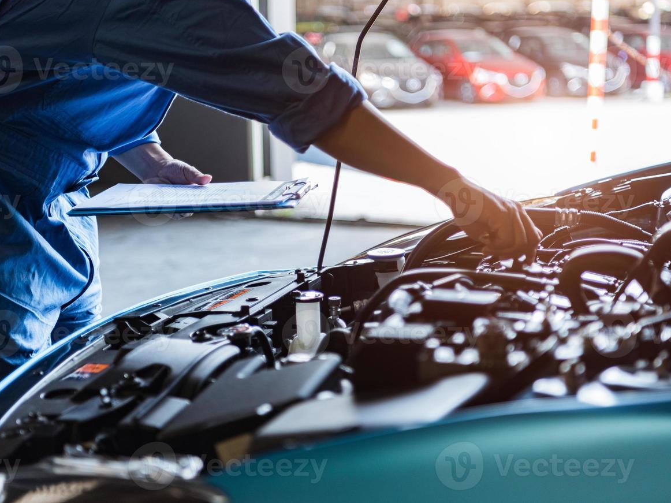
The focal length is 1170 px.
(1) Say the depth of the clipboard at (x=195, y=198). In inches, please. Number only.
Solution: 57.7
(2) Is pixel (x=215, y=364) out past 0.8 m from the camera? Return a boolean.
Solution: true
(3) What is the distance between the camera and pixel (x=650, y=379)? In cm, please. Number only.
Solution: 122.5
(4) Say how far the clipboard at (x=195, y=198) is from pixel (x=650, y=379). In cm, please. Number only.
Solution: 59.4
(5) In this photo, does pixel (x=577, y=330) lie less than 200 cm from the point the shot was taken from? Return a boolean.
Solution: true
